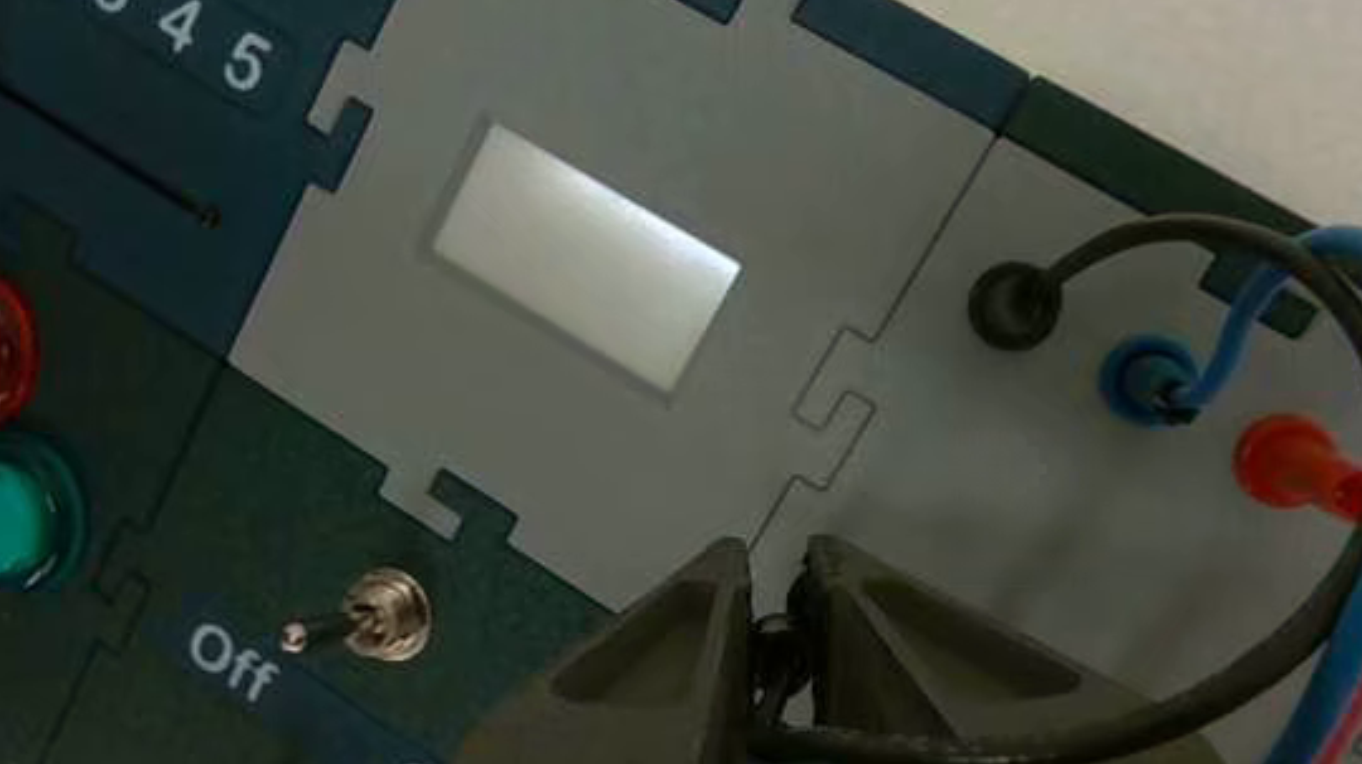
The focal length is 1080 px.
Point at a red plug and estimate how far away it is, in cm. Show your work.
Pixel: (1295, 472)
Opposite edges: (1296, 505), (1313, 421)
Span in the image = √((1313 - 1296)² + (505 - 421)²) = 86 px
Real span ≈ 1.3 cm
Depth = focal length × real span / span in the image = 1080 × 1.3 / 86 = 16.3 cm
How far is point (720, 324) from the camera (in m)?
0.176
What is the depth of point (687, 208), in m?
0.175
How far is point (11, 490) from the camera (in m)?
0.198
